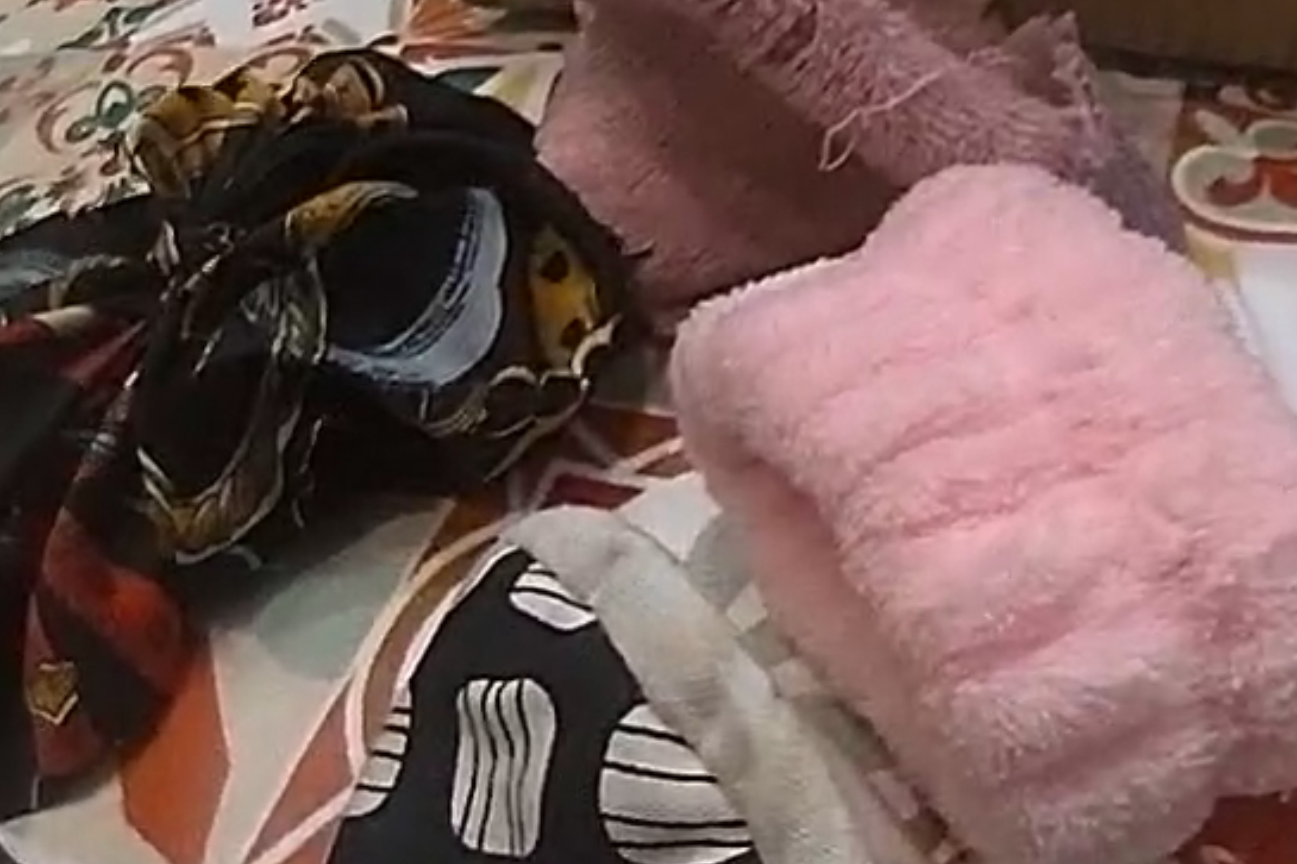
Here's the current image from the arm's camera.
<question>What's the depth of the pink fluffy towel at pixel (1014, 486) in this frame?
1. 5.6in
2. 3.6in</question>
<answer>1. 5.6in</answer>
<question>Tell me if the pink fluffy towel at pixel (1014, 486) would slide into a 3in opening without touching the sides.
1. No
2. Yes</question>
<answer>2. Yes</answer>
